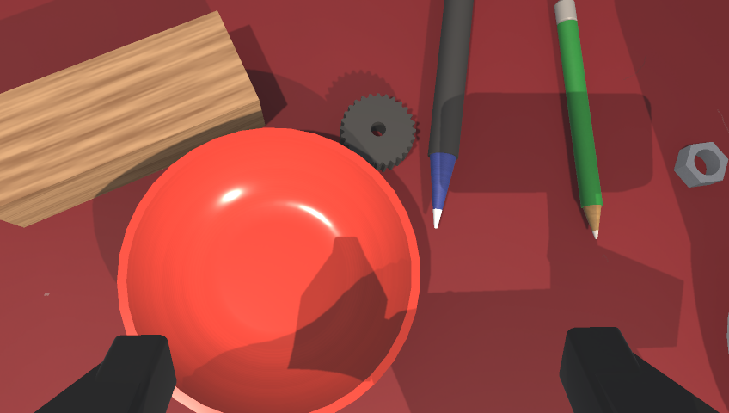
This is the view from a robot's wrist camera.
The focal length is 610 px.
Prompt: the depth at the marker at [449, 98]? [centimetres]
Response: 23.5

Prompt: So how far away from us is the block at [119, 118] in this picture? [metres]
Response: 0.206

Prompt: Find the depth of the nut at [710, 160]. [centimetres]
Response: 24.8

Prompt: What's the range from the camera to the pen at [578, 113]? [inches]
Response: 9.6

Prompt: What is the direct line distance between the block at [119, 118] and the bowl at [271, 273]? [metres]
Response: 0.075

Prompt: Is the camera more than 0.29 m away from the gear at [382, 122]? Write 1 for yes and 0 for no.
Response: 0

